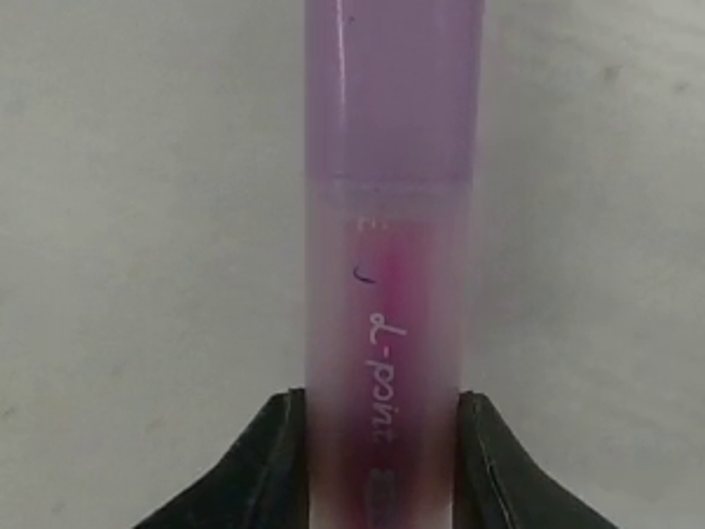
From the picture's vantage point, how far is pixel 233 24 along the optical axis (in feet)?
0.532

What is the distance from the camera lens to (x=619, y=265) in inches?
6.63

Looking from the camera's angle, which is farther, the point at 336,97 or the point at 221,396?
the point at 221,396

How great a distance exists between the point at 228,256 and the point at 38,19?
0.177ft

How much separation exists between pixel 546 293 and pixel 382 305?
5.4cm

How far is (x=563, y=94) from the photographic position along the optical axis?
0.161m

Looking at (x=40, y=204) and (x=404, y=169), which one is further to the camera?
(x=40, y=204)

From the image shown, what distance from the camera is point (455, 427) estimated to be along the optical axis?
0.139 metres

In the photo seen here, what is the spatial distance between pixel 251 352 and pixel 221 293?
0.013 metres

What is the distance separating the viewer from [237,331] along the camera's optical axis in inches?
7.03

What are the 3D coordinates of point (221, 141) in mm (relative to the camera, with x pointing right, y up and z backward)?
(-24, 22, -168)

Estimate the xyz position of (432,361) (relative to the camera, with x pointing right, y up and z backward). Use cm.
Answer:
(1.1, -1.4, -13.2)

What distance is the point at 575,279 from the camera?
17.0 cm

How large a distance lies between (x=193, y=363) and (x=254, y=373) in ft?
0.040

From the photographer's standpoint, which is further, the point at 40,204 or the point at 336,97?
the point at 40,204

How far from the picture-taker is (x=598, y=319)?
0.172 meters

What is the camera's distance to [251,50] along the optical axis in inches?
6.43

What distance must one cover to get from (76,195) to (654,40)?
10.8 cm

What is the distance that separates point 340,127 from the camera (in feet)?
0.398

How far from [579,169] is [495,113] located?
0.72 inches

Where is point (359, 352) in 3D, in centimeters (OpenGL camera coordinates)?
(0.1, -1.2, -13.0)
